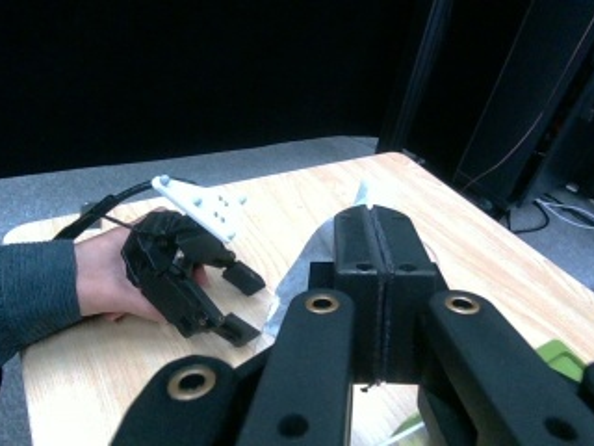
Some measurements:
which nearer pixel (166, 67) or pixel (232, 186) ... pixel (232, 186)
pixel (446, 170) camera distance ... 1.79 m
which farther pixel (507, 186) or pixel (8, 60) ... pixel (507, 186)
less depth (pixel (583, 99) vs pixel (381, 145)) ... pixel (583, 99)
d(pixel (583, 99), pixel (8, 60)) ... 1.81 m
